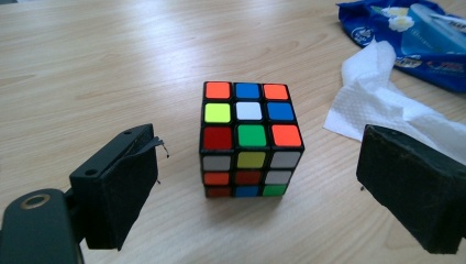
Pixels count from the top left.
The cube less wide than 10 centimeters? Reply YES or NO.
YES
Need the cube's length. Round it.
roughly 8 centimeters
